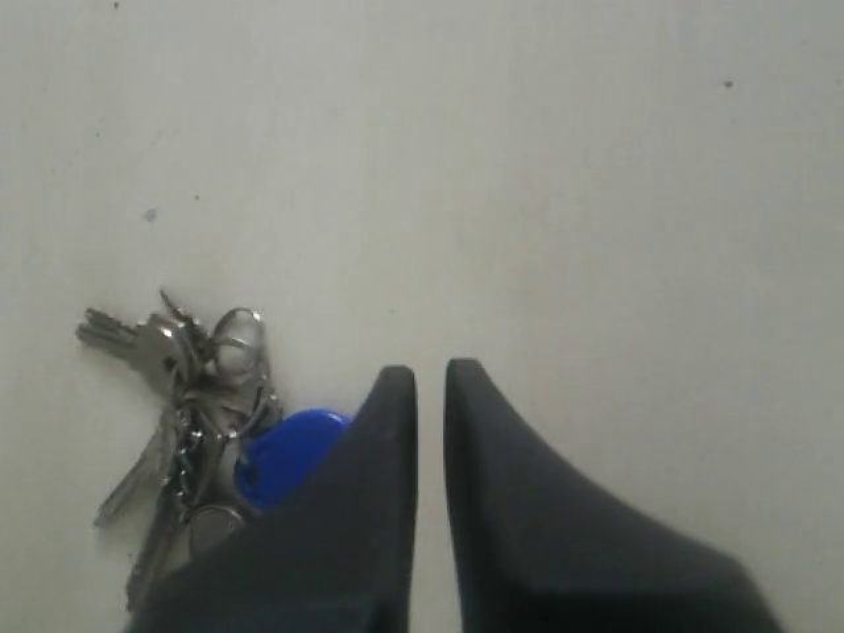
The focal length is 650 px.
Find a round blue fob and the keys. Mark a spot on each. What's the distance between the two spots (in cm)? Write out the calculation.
Round blue fob: at (284, 454), depth ≈ 17.0 cm
Keys: at (178, 410), depth ≈ 18.1 cm
Difference across the image ≈ 3.3 cm
Depth difference = 18.1 - 17.0 = 1.1 cm
Straight-line distance = √(difference across the image² + depth difference²) = √(3.3² + 1.1²) = 3.5 cm
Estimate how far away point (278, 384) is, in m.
0.176
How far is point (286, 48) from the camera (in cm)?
19.0
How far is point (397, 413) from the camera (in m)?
0.102
